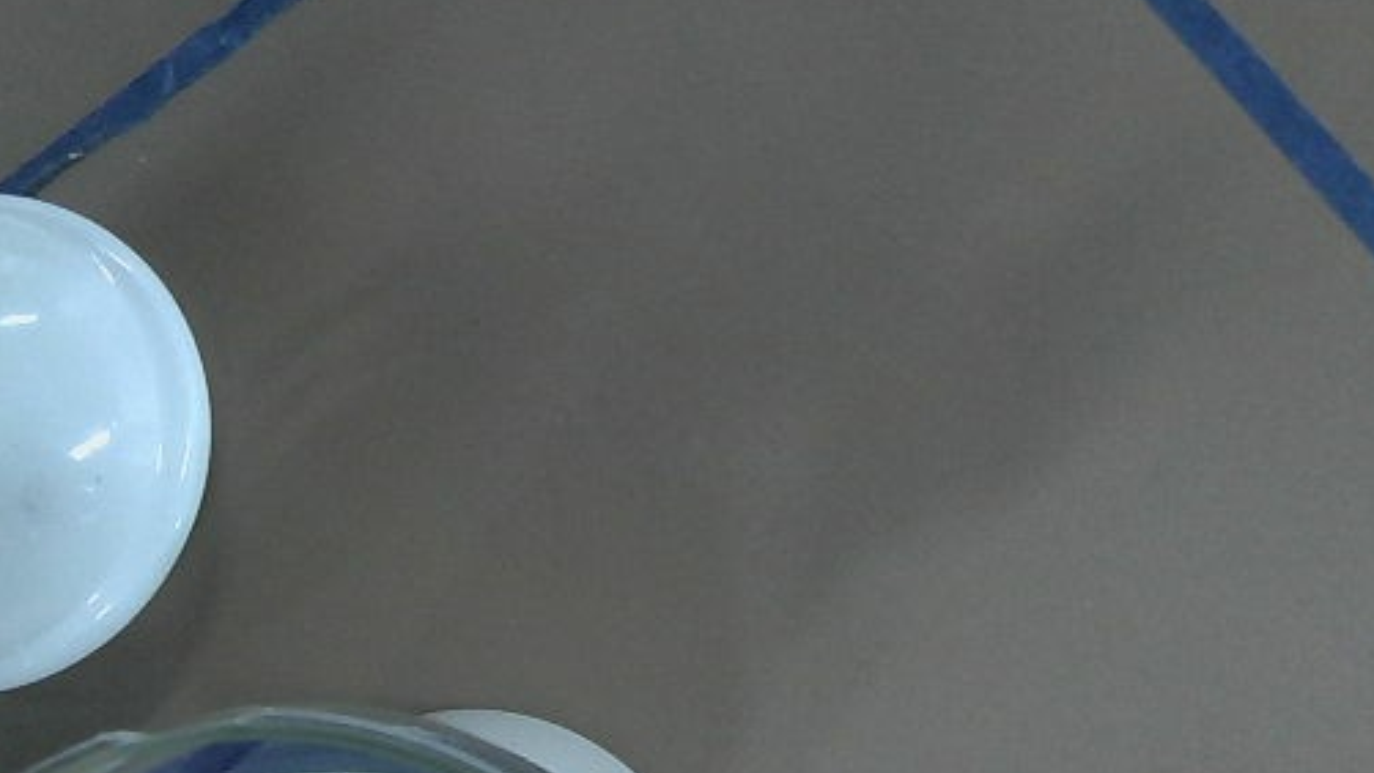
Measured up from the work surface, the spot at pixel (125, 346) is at 0.9 inches.
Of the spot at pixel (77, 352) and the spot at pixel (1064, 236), the spot at pixel (77, 352) is higher.
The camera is 10.3 inches above the work surface.
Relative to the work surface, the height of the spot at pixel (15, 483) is 1.2 inches.
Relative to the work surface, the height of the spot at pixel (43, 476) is 1.1 inches.
